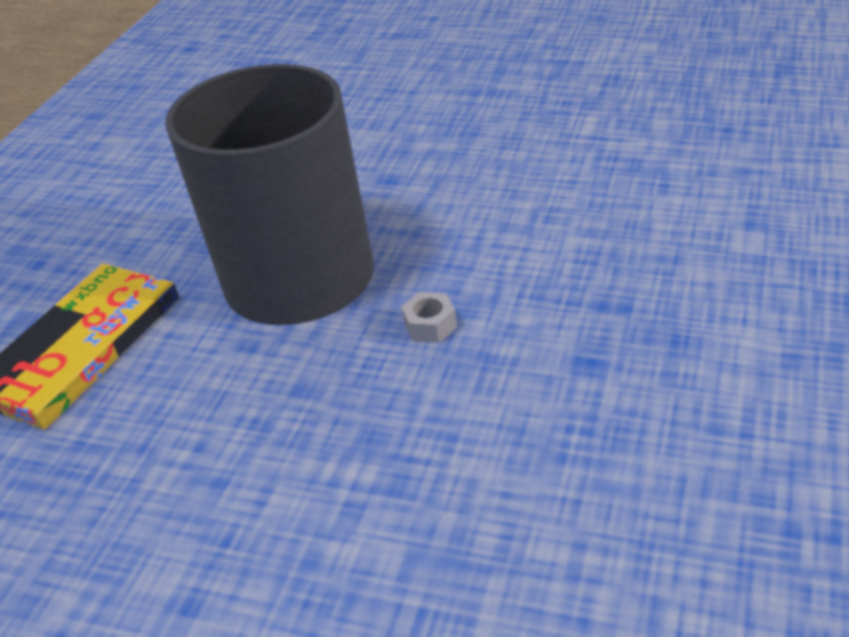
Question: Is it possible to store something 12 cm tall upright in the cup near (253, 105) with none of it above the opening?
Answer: No

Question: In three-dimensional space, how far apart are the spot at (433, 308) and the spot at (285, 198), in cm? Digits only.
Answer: 6

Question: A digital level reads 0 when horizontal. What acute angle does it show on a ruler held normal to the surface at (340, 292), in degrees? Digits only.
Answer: 0

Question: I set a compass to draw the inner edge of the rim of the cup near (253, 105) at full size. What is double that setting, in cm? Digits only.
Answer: 5

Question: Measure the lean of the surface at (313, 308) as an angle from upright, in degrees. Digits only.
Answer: 0

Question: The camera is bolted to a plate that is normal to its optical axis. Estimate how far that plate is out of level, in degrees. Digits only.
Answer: 49

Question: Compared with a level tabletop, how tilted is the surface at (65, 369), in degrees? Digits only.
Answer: 1

